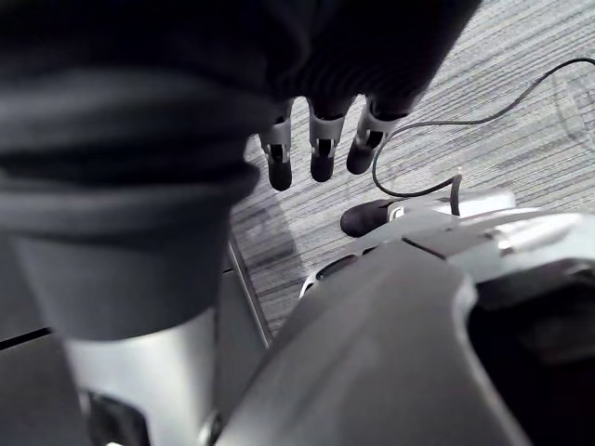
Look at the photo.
Find the distance between the surface at (580,72) and the camera. Reply in plain English. Answer: The camera is 472mm from the surface at (580,72).
Find the distance between the surface at (573,160) and the camera. Reply in plain English. Answer: The camera is 491mm from the surface at (573,160).
Find the distance between the surface at (521,213) and the camera. Reply in plain English. Answer: The camera is 95mm from the surface at (521,213).
Find the distance between the surface at (547,45) and the camera. Reply in plain English. Answer: The camera is 485mm from the surface at (547,45).
Find the distance between the surface at (328,68) and the camera. Reply in plain English. Answer: The camera is 69mm from the surface at (328,68).
